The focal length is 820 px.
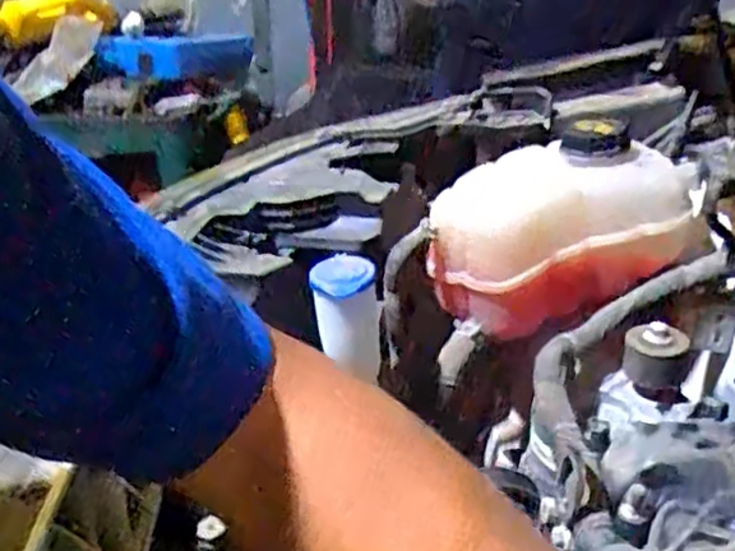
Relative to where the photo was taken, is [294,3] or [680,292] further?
[294,3]

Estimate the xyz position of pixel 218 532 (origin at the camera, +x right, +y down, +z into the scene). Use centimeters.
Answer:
(-8.7, 15.1, 48.1)

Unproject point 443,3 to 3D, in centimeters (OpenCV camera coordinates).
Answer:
(13.4, -48.2, 145.9)

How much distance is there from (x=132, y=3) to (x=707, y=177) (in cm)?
146.9

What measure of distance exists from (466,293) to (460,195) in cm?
9.7

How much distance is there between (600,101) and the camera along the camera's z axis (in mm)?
874

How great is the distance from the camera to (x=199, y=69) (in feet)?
5.735

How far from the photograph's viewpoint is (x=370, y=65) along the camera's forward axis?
1.739 metres

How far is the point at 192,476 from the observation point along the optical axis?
33.8cm

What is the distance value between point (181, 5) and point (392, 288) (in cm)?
129.0

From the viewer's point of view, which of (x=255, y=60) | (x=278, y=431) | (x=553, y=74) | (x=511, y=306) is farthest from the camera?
(x=255, y=60)

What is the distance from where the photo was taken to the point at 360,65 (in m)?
1.755

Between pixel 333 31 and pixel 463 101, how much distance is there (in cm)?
91.3

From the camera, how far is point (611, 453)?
1.984ft

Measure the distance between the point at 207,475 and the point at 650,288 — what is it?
50.8 cm

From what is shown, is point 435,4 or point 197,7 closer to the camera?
point 435,4

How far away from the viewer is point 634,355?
67.0 cm

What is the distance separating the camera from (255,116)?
1880 mm

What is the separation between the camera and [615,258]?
73.2 centimetres

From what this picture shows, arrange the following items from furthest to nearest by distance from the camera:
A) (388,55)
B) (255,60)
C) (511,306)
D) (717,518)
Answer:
(255,60), (388,55), (511,306), (717,518)

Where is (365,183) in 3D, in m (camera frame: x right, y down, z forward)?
(-0.002, -0.082, 0.728)

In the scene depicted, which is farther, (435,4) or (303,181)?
(435,4)

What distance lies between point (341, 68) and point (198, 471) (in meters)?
1.550
